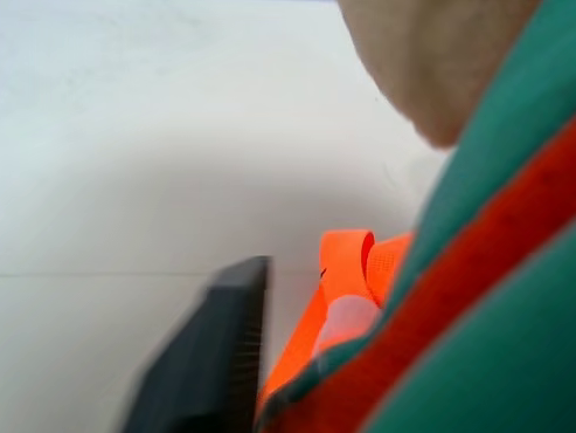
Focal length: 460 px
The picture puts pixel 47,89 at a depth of 349 mm.
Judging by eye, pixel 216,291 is 78 mm from the camera.
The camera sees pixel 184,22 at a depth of 434 mm.
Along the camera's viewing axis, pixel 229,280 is 80 mm out.
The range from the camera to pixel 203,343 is 68 mm.
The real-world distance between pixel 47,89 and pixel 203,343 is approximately 343 mm.
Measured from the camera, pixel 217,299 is 76 mm away.
